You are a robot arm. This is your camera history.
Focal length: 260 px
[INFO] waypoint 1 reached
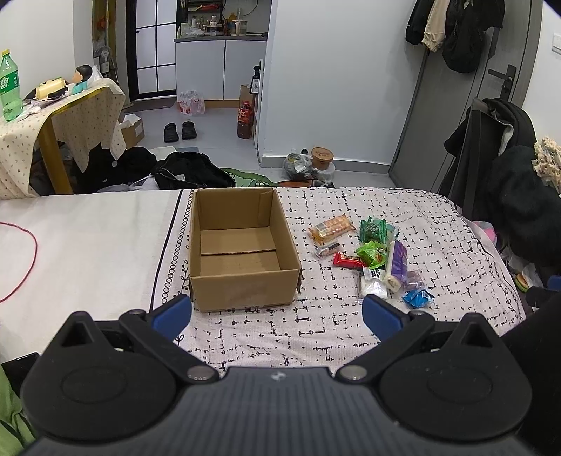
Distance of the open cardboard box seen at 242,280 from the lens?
33.9 cm.
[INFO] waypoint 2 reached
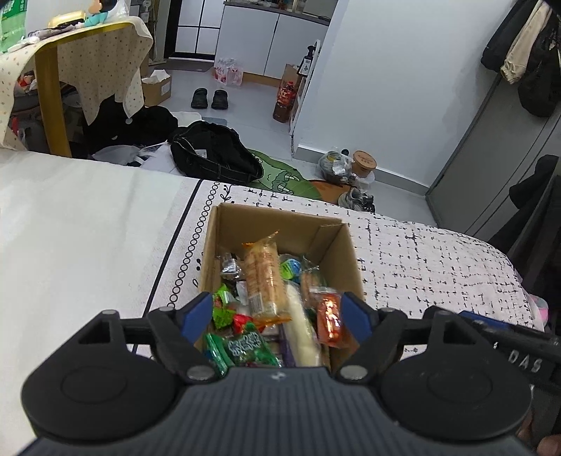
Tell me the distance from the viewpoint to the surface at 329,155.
122.4 cm.
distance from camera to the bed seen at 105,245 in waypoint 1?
46.2 cm.
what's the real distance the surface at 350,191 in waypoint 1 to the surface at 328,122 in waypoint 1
98.7 cm.
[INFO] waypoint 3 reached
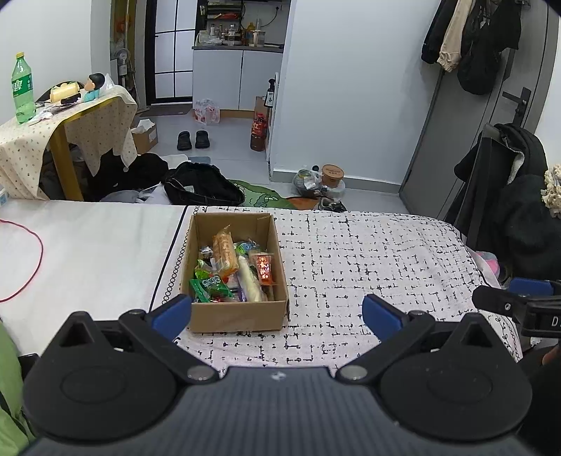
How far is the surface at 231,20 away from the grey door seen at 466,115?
242.6 cm.
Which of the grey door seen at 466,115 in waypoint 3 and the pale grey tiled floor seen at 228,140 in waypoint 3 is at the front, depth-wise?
The grey door.
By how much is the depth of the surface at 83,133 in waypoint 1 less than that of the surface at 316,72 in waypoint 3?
33.4 cm.
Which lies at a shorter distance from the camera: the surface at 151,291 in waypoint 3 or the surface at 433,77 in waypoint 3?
The surface at 151,291 in waypoint 3.
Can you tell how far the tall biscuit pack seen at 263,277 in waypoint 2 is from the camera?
25.8 cm.
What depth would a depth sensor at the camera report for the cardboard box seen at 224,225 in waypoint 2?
29.2 cm.
